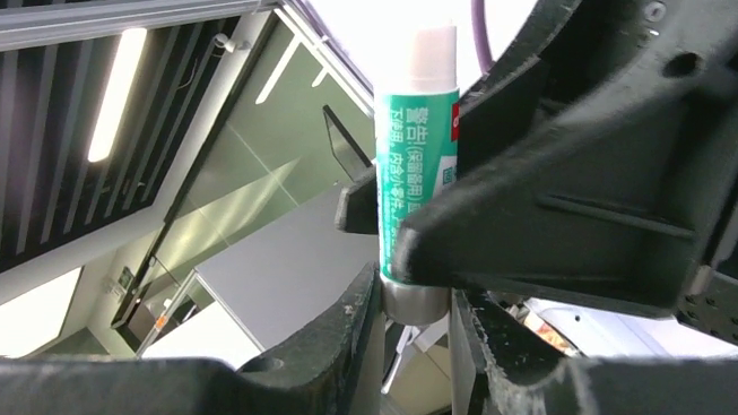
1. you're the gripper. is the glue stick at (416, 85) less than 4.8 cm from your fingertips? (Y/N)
N
